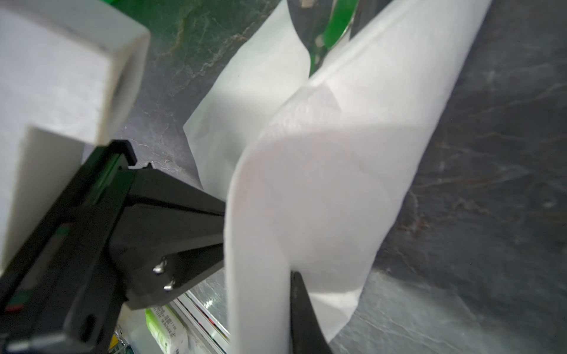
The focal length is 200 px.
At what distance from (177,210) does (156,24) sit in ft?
0.51

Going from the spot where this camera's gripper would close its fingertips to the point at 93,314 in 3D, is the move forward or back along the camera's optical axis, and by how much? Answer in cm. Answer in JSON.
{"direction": "back", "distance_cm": 2.2}

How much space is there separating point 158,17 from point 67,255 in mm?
171

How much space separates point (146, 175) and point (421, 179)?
135 mm

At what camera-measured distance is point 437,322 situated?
0.09 meters

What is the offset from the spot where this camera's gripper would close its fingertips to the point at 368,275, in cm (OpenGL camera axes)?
(4.4, -0.2, -1.2)

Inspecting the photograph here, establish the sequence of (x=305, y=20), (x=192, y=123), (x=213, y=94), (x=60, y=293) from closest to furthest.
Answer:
(x=60, y=293) < (x=305, y=20) < (x=213, y=94) < (x=192, y=123)

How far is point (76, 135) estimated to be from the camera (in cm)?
5.3

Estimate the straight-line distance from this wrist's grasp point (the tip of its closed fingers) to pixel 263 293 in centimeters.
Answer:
2.4

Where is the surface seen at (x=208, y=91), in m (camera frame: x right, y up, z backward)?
(-0.058, 0.054, -0.146)

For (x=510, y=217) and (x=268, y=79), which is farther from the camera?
(x=268, y=79)

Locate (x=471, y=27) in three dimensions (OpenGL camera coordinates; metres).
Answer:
(0.059, 0.043, -0.064)

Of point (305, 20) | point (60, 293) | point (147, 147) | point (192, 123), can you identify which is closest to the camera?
point (60, 293)

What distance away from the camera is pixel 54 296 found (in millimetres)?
65

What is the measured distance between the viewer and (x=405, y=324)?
3.96 inches

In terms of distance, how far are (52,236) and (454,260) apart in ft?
0.54

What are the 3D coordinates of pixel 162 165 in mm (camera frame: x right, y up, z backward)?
(-136, 6, -217)

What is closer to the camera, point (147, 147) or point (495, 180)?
point (495, 180)

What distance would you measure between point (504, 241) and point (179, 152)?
0.724 ft

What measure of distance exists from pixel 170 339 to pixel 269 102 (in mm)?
329

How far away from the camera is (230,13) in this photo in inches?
4.69

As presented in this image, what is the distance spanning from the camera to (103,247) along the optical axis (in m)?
0.08

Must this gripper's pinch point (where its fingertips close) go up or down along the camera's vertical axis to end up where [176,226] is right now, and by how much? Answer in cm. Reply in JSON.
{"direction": "up", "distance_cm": 2.5}

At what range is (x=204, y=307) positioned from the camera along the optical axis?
24.1 centimetres

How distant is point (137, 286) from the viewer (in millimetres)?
98

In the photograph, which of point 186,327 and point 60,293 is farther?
point 186,327

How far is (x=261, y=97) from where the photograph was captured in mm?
117
